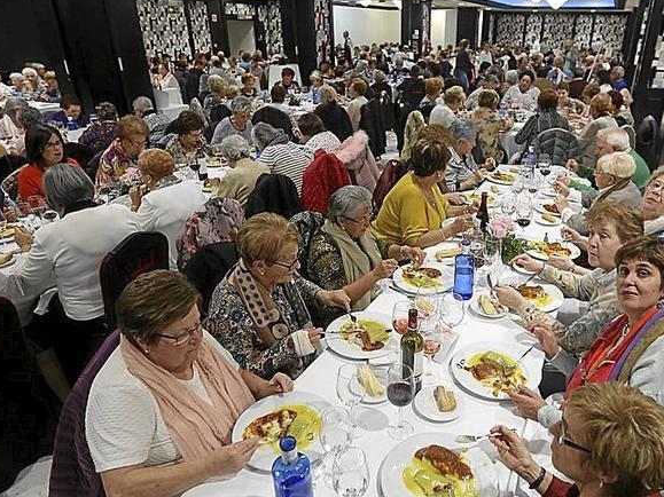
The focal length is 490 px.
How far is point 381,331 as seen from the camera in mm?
2116

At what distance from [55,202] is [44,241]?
13.6 inches

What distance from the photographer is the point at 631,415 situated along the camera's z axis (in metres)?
1.02

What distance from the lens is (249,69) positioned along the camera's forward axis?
12.6m

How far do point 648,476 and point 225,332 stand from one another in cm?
154

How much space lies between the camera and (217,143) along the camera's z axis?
5884mm

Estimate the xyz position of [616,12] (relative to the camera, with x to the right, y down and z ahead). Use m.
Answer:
(13.37, -11.14, 21.22)

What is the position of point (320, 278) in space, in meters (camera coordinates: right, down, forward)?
(-0.05, 0.16, 2.64)

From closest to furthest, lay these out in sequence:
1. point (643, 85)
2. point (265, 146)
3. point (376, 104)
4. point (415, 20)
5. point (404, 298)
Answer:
point (404, 298) → point (265, 146) → point (376, 104) → point (643, 85) → point (415, 20)

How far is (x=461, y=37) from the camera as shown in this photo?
23189 mm

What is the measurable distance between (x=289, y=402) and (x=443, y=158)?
189 centimetres

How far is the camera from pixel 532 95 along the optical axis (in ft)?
26.9

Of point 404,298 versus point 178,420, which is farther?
point 404,298

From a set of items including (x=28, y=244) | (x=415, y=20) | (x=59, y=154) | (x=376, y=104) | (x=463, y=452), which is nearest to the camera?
(x=463, y=452)

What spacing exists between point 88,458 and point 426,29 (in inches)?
807

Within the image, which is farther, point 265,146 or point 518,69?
point 518,69

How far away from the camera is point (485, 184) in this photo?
4426 mm

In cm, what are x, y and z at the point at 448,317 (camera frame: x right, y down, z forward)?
(53, 31, 211)

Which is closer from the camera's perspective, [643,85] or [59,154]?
[59,154]

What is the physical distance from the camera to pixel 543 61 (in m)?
13.5

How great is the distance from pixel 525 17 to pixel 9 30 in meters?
21.7

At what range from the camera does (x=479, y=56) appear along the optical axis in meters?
14.3

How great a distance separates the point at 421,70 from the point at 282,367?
11253 millimetres
